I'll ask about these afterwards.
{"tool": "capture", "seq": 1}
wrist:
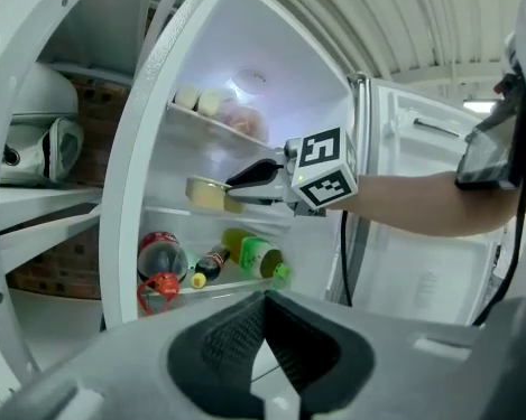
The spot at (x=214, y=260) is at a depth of 16 inches.
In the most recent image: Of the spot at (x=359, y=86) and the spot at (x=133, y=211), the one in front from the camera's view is the spot at (x=133, y=211).
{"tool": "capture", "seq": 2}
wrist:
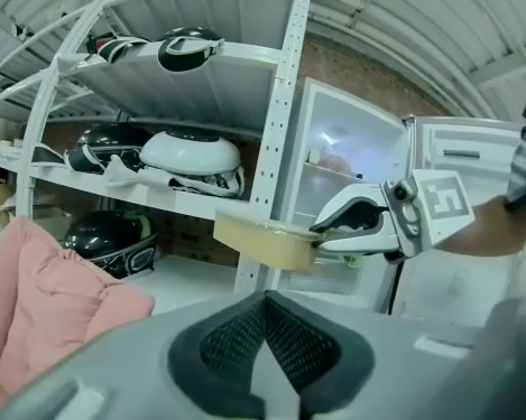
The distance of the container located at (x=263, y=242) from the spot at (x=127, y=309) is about 10 inches.
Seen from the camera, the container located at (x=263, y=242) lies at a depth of 7 inches.
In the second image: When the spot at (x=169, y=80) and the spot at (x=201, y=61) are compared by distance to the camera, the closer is the spot at (x=201, y=61).
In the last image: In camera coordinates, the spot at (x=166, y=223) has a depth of 40 inches.
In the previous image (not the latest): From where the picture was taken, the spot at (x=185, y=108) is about 11 inches away.
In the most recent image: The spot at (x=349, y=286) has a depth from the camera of 27 inches.
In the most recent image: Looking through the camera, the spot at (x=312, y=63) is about 41 inches away.
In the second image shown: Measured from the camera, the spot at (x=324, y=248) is 7 inches away.
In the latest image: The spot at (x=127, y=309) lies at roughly 8 inches from the camera.
